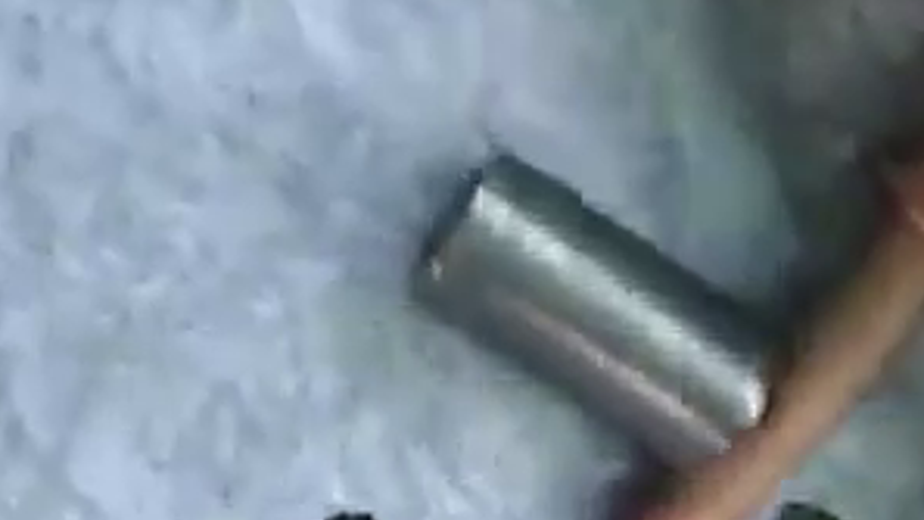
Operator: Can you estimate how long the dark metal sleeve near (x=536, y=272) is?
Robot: Roughly 4.1 centimetres.
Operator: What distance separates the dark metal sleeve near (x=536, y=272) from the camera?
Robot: Roughly 14.8 centimetres.
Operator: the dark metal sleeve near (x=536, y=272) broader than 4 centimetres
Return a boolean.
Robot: False
